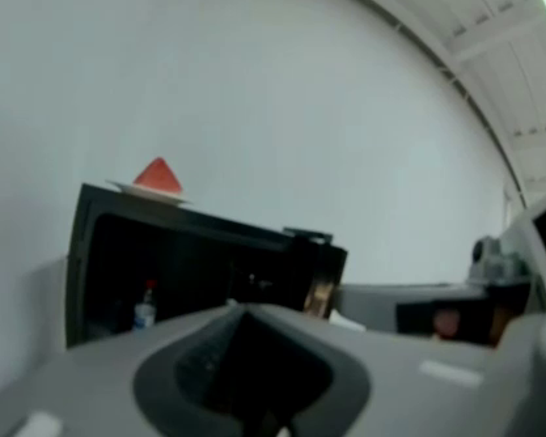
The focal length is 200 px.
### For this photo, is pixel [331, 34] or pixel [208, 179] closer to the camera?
pixel [208, 179]

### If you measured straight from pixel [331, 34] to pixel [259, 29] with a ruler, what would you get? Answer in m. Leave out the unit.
0.440

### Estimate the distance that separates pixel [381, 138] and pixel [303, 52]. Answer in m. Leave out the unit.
0.577

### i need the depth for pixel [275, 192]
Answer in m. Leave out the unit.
0.747

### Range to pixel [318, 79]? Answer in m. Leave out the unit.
0.807

